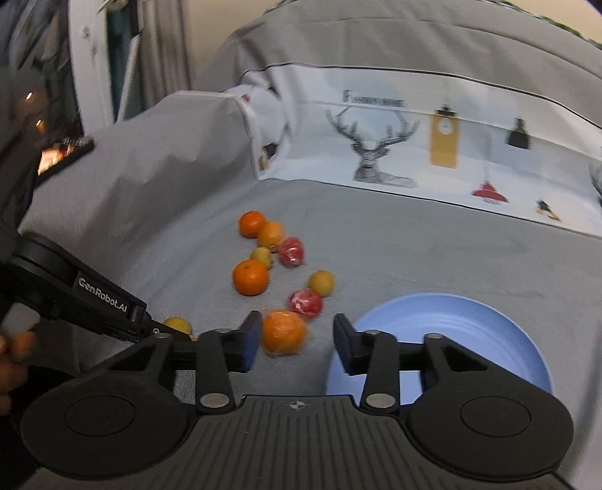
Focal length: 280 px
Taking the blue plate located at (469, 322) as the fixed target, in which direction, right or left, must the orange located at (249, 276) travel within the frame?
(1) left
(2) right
2

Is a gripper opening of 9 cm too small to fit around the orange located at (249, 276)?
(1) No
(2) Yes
1

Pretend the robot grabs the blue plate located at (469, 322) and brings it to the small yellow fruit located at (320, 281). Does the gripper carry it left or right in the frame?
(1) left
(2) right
1

